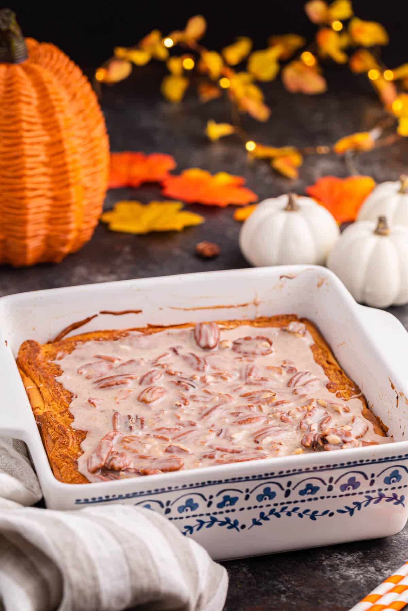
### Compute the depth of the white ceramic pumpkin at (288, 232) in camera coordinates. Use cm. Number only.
97.8

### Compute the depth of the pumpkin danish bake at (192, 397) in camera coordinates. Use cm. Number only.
82.2

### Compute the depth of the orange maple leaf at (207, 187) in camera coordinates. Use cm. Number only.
113.1

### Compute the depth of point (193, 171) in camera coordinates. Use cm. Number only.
115.2

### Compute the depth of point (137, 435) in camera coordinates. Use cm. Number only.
79.0

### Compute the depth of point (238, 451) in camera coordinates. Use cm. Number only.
77.7

